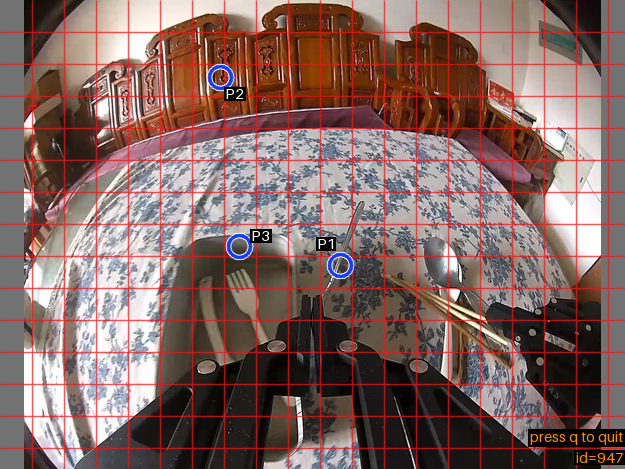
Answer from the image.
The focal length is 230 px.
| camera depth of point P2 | 90 centimetres. |
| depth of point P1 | 27 centimetres. |
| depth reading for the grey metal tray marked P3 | 24 centimetres. |
